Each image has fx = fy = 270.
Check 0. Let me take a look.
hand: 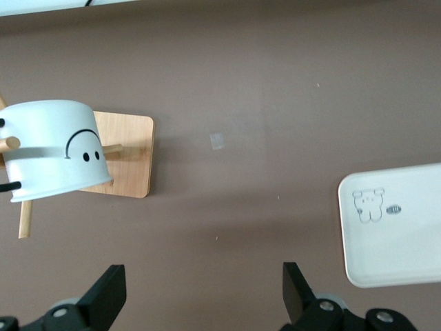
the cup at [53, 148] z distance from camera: 10 in
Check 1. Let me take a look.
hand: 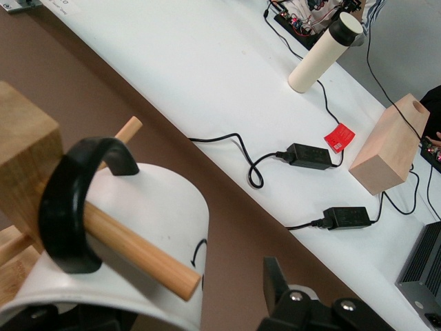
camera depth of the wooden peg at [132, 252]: 4 in
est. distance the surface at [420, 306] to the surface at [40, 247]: 29 in
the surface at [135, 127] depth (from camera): 8 in
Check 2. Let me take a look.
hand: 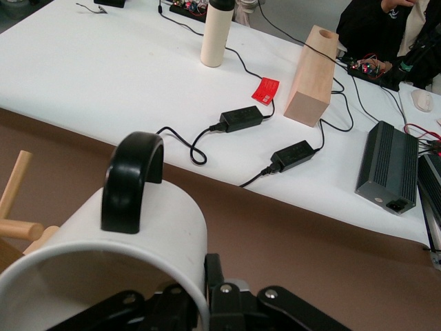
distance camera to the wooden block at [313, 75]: 31 in
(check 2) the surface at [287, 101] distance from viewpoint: 33 in
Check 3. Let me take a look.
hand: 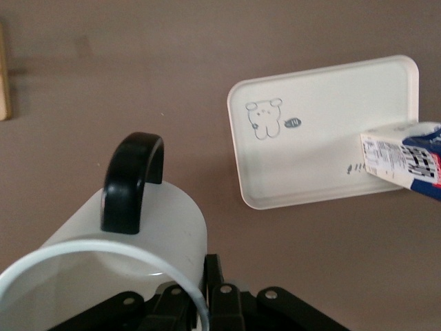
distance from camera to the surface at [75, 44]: 17 in
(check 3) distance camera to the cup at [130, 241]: 4 in
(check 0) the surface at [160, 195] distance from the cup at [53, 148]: 12 in
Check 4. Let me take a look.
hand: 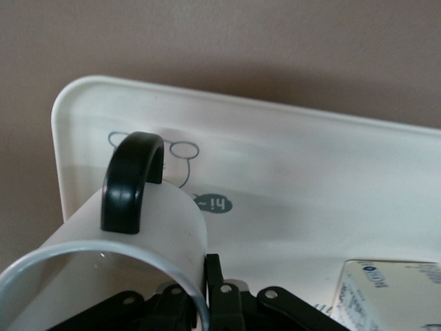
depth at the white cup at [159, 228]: 5 in
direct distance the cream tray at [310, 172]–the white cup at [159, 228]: 4 in
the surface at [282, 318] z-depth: 4 in
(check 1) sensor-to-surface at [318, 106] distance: 31 in
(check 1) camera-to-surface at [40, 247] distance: 6 in
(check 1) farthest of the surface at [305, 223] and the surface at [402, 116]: the surface at [402, 116]
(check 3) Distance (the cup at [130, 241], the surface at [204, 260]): 2 in
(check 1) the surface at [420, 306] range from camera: 23 in
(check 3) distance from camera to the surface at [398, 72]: 17 in
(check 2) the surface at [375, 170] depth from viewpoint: 26 in
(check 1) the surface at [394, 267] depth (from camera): 25 in
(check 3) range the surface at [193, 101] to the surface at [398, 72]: 13 in
